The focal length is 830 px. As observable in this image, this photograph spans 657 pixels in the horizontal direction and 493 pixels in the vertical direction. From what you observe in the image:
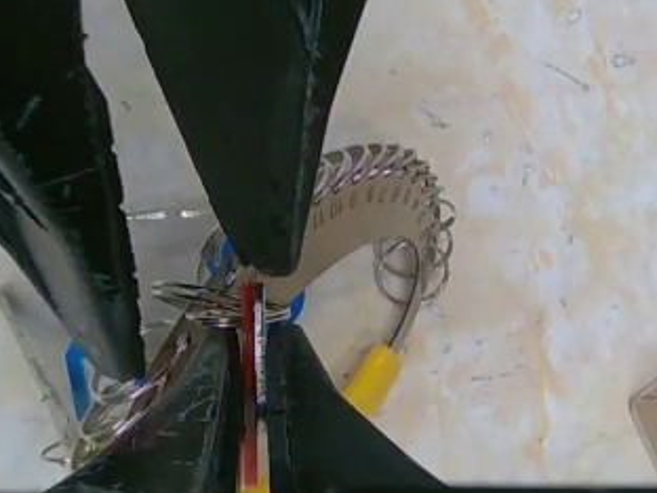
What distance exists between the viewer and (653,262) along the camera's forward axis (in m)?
0.301

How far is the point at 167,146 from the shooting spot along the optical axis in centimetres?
23.4

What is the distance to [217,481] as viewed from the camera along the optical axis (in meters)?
0.082

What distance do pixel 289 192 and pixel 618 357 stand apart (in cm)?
19.9

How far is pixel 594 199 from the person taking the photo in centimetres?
29.2

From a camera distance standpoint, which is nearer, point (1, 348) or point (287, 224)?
point (287, 224)

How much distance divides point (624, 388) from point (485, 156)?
0.318 ft

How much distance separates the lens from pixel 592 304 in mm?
290

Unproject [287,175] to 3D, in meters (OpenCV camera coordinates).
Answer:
(-0.007, -0.011, 0.132)

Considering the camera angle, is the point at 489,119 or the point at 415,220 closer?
the point at 415,220

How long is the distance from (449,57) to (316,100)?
15.9 cm

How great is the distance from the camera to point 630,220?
29.7 cm

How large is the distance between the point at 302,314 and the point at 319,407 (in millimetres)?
148

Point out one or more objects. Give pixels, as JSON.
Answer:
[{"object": "thin red plastic tag", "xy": [251, 437]}]

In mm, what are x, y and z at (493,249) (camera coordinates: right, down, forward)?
(54, 1, 275)

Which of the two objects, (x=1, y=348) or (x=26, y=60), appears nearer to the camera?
(x=26, y=60)

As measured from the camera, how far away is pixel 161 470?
8.1 cm

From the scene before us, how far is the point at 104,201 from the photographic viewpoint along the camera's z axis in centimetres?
10.3
